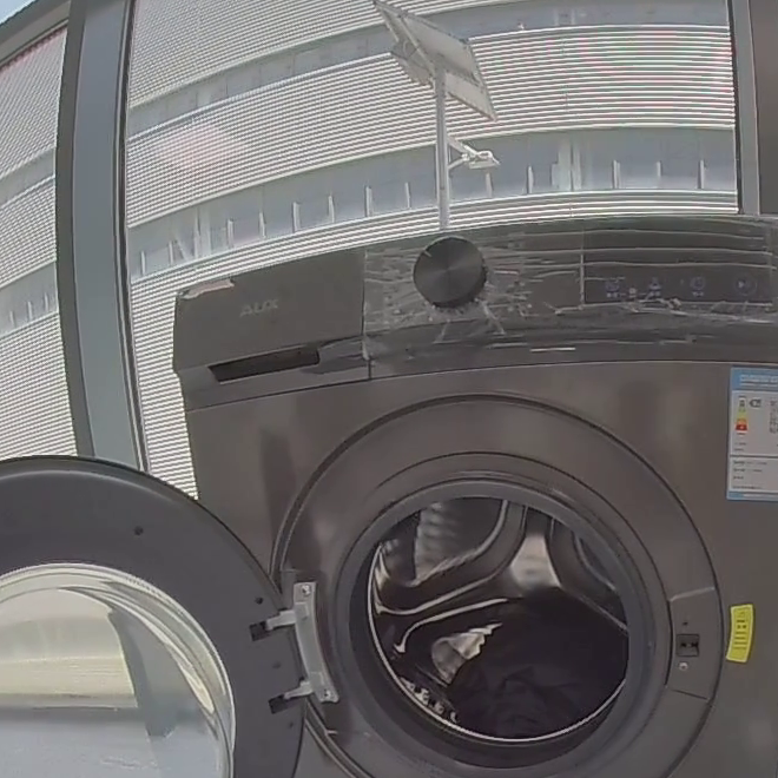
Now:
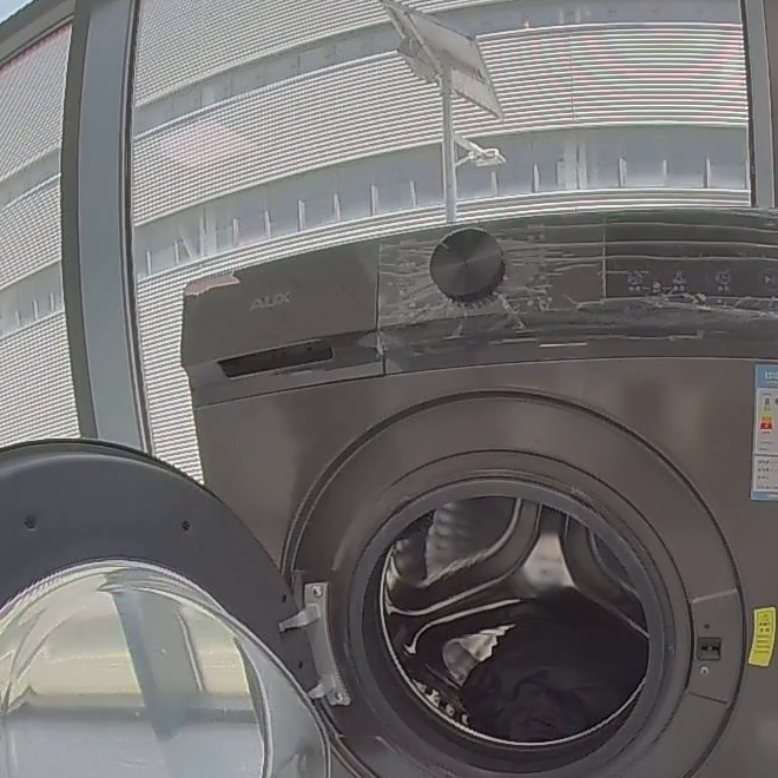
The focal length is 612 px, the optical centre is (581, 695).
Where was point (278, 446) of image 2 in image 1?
[268, 448]
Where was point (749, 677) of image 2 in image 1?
[727, 673]
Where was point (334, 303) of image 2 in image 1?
[321, 309]
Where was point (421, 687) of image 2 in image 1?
[410, 686]
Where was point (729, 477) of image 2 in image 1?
[706, 478]
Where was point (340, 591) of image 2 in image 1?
[327, 590]
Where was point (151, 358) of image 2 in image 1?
[143, 364]
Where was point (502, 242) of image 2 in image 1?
[484, 250]
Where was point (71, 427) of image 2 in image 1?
[64, 427]
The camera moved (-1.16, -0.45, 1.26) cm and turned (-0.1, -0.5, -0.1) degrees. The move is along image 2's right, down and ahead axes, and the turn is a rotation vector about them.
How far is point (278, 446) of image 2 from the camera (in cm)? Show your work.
In image 1: (268, 448)
Lens distortion: too large to triangulate
Depth ≈ 50.6 cm
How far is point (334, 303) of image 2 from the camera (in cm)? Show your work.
In image 1: (321, 309)
Lens distortion: too large to triangulate
Depth ≈ 44.2 cm
